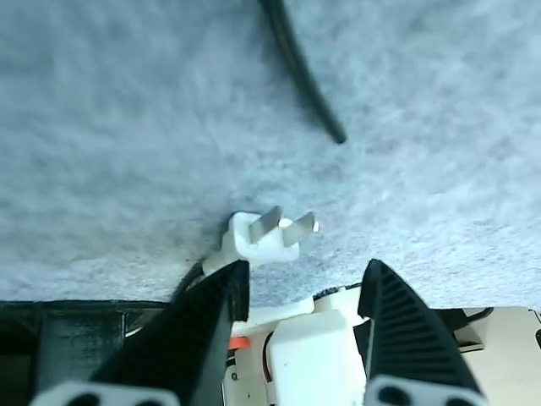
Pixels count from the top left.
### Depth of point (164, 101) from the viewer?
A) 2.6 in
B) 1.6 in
A)

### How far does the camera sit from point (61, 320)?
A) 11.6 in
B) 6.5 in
B)

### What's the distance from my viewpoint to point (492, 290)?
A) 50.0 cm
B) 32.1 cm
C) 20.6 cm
B)

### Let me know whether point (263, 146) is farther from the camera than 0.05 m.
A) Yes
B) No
A)

